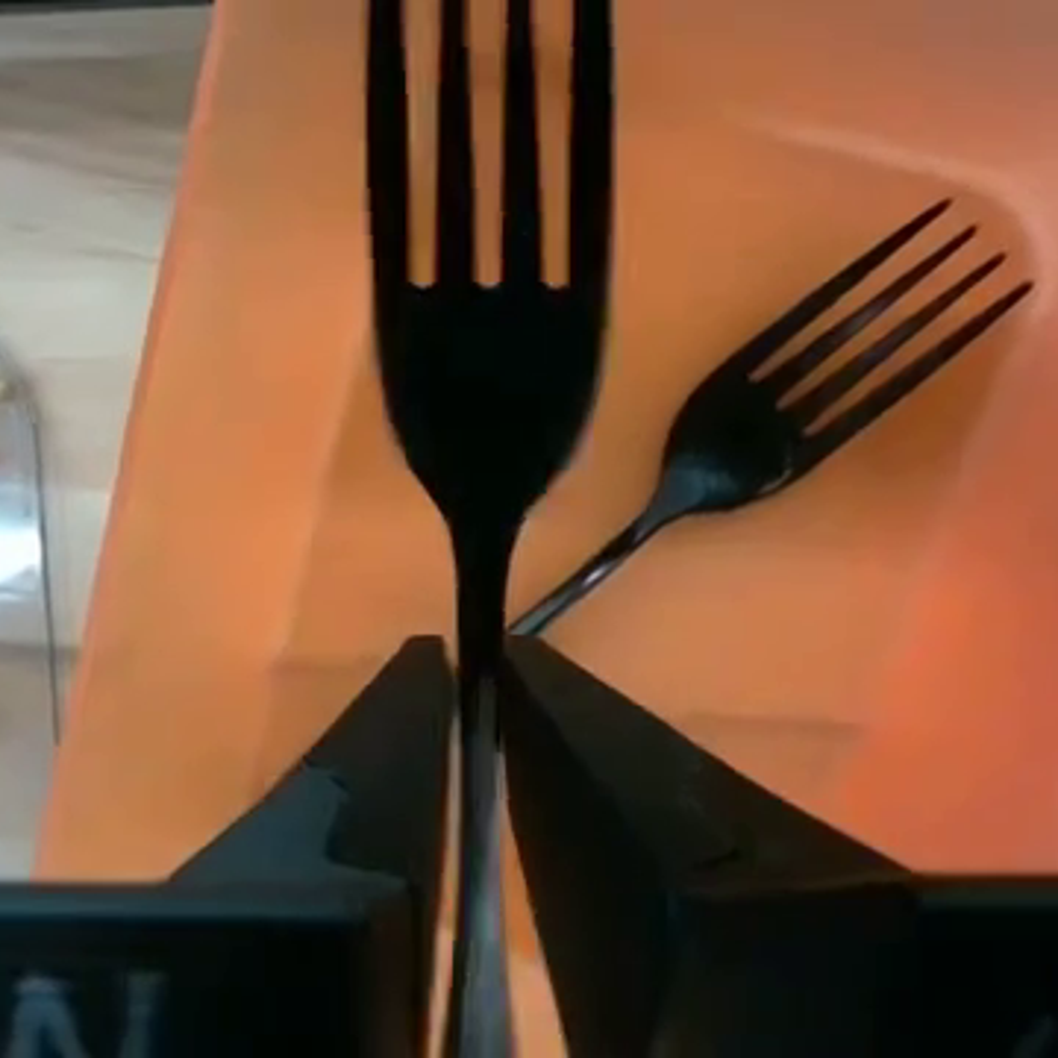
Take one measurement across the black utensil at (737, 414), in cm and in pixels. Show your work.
Actual span ≈ 2.3 cm
Opposite edges: (708, 377), (790, 481)
Apparent span = √((790 − 708)² + (481 − 377)²) = 132 px
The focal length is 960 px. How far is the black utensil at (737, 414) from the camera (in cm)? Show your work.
Depth = focal length × actual span / apparent span = 960 × 2.3 / 132 = 16.7 cm
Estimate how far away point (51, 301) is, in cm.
20.0
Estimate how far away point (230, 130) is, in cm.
18.3
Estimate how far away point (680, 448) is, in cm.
16.9
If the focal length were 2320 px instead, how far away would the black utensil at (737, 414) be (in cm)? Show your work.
Depth = focal length × actual span / apparent span = 2320 × 2.3 / 132 = 40.4 cm
